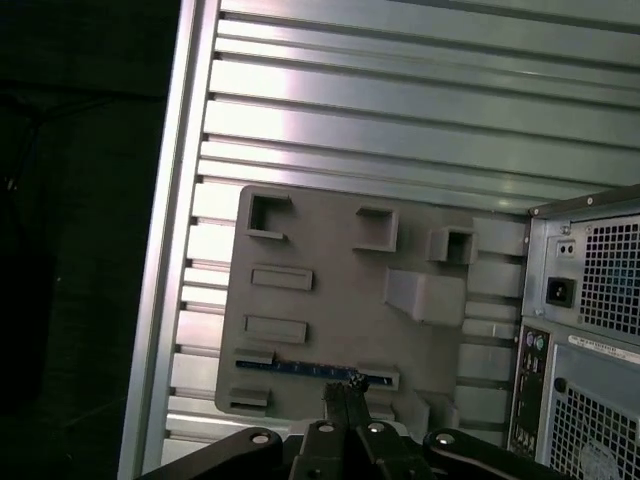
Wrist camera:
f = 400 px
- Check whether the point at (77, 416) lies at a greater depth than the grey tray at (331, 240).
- Yes
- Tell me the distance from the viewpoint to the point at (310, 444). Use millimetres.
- 102 millimetres
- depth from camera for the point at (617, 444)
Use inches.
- 9.4 inches
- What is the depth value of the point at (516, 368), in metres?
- 0.358 metres
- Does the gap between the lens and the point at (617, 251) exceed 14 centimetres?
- Yes
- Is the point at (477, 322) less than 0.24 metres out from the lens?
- No
